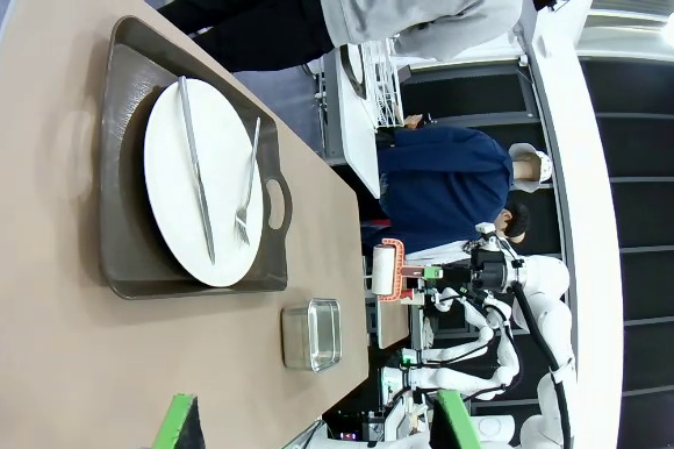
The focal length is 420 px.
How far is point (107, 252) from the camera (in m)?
0.345
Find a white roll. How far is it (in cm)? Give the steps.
Location: (384, 256)
Edges: (383, 246), (383, 294)
Apparent size = 294 - 246 = 48 px
Real size: about 10.3 cm
Distance from the camera = focal length * real size / apparent size = 420 * 10.3 / 48 = 90.1 cm
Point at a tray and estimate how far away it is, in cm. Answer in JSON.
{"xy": [141, 268], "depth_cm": 39.6}
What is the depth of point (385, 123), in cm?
201.4
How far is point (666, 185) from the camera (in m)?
3.117
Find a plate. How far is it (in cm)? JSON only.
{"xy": [223, 142], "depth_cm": 52.9}
